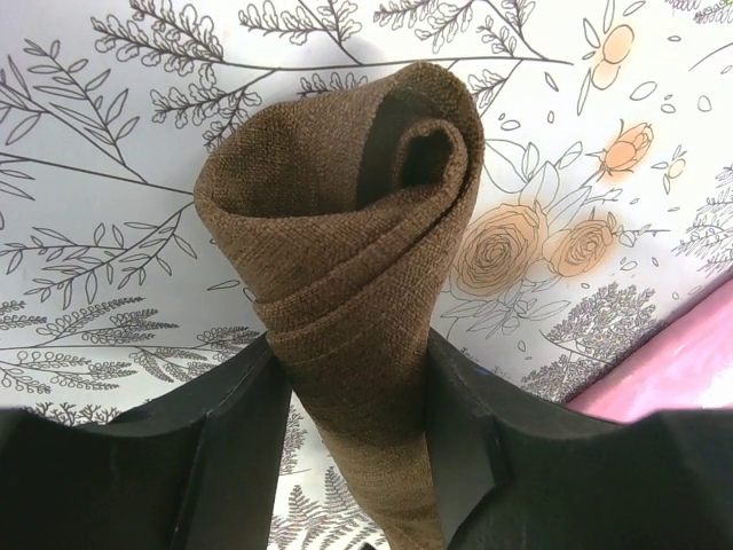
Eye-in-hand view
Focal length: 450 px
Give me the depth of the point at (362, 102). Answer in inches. 4.0 inches
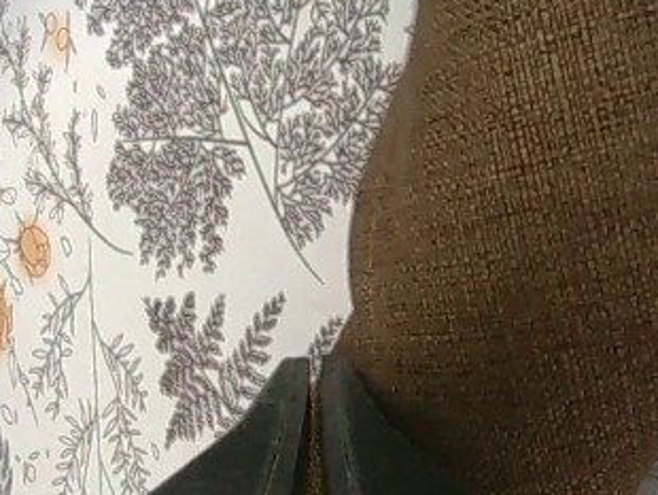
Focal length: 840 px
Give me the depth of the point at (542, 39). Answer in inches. 4.2 inches
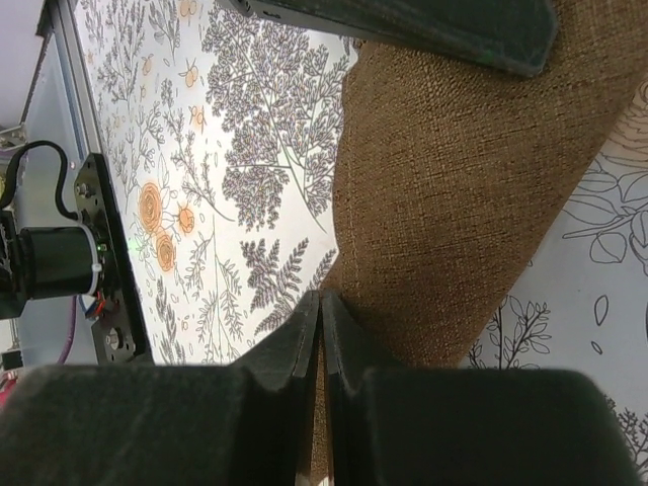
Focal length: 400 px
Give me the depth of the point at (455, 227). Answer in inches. 4.3 inches
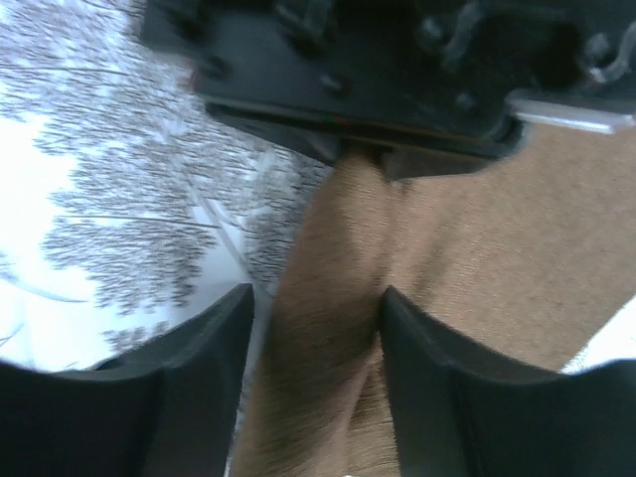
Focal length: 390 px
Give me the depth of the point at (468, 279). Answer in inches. 7.1 inches
